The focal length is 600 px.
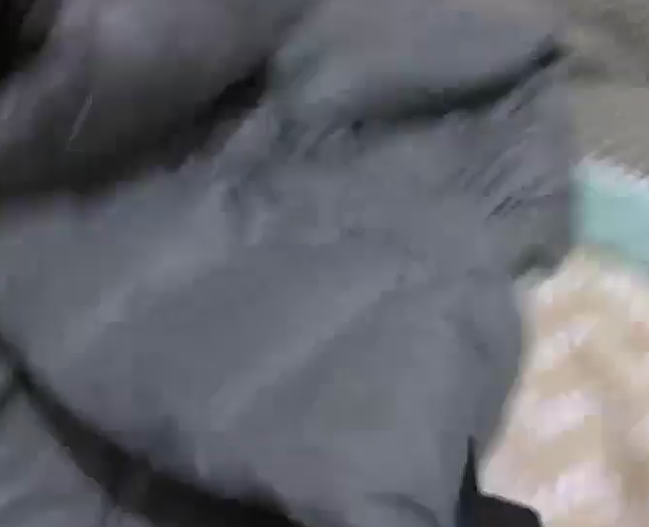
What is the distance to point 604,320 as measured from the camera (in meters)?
0.24

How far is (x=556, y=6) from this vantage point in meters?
0.42

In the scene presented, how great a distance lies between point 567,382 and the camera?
21.1cm

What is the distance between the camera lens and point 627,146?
363 mm

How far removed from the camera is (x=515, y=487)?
0.591 feet

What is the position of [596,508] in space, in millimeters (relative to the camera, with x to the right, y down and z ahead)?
(89, 82, 174)

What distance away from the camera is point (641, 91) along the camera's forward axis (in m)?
0.42

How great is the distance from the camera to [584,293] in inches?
9.76

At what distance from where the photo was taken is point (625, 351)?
0.23 metres

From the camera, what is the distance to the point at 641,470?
0.18 metres
